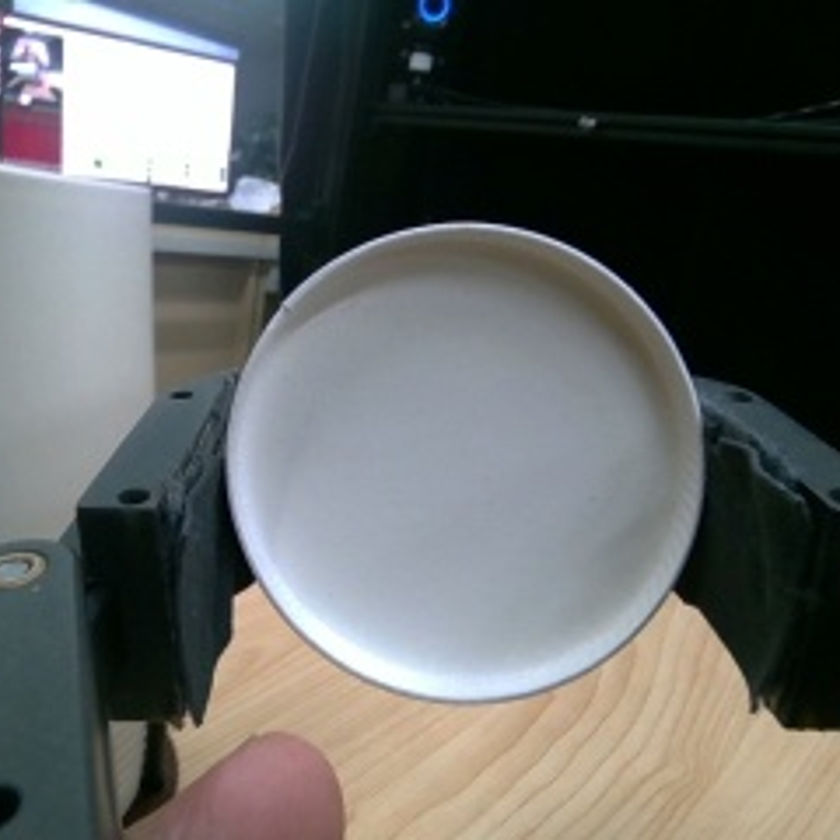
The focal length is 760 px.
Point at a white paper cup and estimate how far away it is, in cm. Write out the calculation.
Position in the image: (463, 463)
Opposite edges: (465, 225), (465, 698)
Apparent size = 698 - 225 = 473 px
Physical size ≈ 5.8 cm
Depth = focal length * physical size / apparent size = 760 * 5.8 / 473 = 9.3 cm
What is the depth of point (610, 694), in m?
0.359
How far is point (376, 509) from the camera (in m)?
0.098
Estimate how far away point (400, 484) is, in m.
0.099
